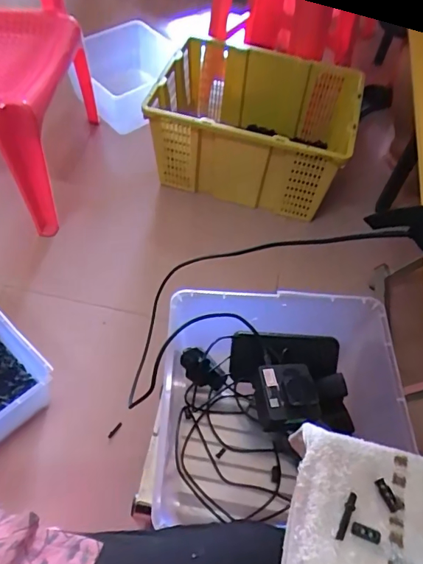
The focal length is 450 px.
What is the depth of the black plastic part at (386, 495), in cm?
35.3
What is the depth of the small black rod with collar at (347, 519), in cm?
34.2
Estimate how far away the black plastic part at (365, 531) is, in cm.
33.7
